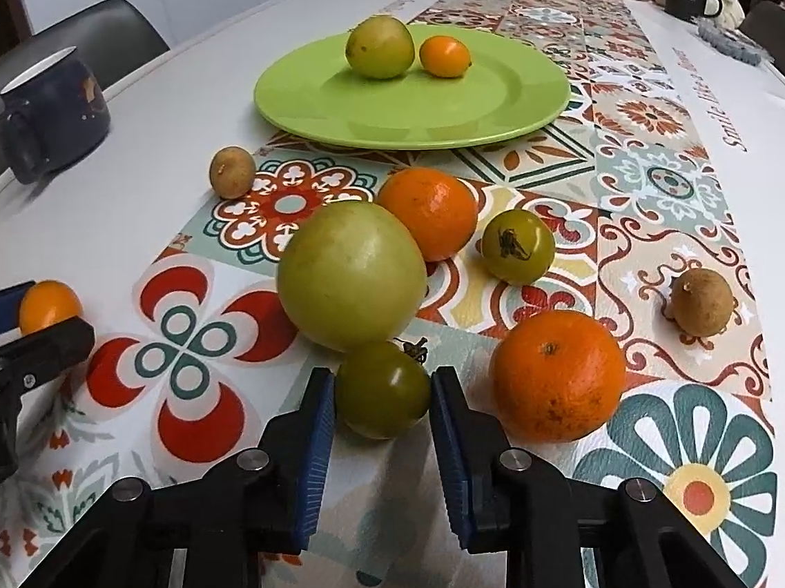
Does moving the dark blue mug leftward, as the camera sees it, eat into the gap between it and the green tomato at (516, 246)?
no
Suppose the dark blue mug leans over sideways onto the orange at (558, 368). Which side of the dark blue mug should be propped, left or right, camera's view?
right
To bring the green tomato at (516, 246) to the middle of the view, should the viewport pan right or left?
right
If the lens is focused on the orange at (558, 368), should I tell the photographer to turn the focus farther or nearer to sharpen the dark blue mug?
farther
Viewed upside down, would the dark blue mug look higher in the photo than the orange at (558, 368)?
no
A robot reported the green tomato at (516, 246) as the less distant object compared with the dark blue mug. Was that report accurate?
yes
